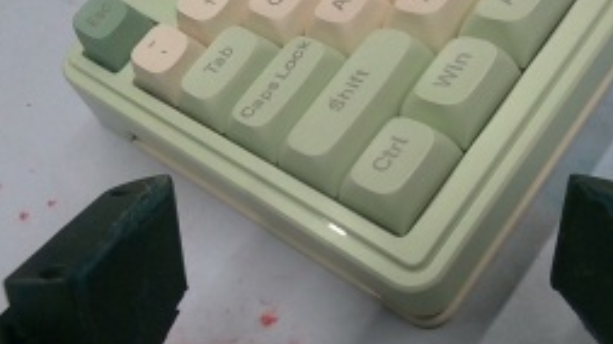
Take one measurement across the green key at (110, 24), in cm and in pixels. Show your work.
True span ~ 1.9 cm
Endpoints: (88, 57), (125, 3)
Span in the image = sqrt((125 - 88)**2 + (57 - 3)**2) = 65 px
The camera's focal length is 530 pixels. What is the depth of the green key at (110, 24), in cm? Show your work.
Depth = focal length * true span / span in the image = 530 * 1.9 / 65 = 15.5 cm
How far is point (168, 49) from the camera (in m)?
0.14
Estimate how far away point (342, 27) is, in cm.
12.7
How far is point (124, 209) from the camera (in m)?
0.09
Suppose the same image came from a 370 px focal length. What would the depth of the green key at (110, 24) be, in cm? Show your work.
Depth = focal length * true span / span in the image = 370 * 1.9 / 65 = 10.8 cm
